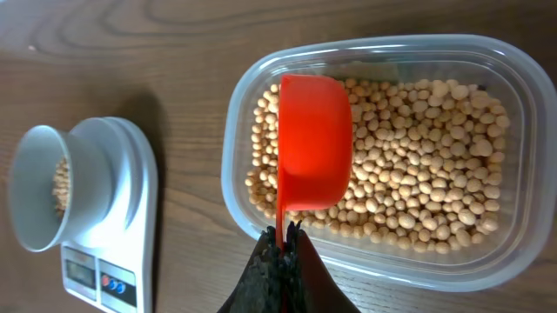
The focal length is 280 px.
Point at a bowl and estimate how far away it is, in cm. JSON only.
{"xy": [49, 144], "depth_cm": 29.4}
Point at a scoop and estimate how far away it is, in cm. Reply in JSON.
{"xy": [314, 109], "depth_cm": 9.8}
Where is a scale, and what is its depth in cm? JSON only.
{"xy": [107, 256], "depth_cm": 31.2}
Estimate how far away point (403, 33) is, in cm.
20.3
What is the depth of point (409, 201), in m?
0.156
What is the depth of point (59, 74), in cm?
42.5
